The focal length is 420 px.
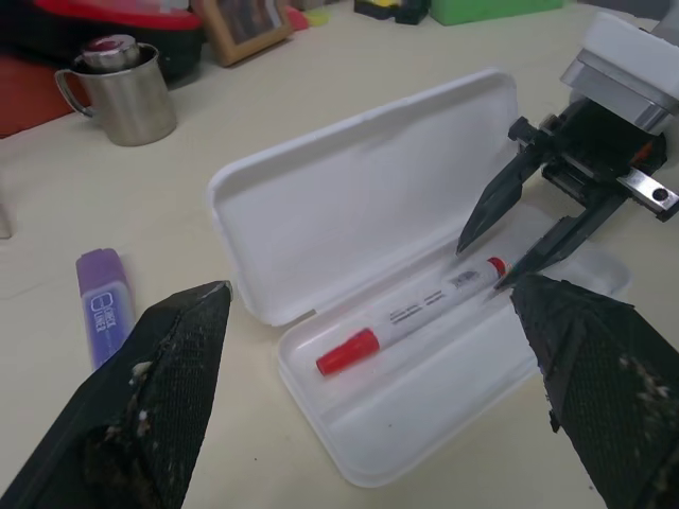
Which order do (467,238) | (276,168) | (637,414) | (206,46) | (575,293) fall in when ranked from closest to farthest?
(637,414) < (575,293) < (276,168) < (467,238) < (206,46)

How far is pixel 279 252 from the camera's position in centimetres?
21.4

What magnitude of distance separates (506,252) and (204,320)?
9.22 inches

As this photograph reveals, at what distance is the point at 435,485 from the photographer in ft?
0.62

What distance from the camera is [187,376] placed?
7.3cm

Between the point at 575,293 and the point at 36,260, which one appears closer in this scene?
the point at 575,293

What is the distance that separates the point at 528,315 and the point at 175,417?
0.08m

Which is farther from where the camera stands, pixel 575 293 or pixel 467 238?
pixel 467 238

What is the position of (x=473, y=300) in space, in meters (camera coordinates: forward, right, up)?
(0.251, 0.080, -0.027)

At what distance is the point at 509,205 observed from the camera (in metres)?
0.25

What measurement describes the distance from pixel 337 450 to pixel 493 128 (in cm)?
20.1

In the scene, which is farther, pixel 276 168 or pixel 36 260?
pixel 36 260

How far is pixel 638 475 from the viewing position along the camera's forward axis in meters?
0.06

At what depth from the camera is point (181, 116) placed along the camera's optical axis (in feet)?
1.51

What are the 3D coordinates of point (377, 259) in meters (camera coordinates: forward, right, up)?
(0.253, 0.023, -0.002)

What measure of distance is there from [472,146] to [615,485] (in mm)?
215

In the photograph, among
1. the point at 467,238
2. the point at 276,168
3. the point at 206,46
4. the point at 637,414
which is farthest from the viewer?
the point at 206,46

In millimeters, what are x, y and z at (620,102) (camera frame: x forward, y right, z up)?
(172, 116, 63)

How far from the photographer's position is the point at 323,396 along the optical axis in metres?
0.22

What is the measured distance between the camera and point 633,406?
0.06 m

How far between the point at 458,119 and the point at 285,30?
43.9 cm

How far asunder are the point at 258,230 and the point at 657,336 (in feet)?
0.54

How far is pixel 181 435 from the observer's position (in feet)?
0.23
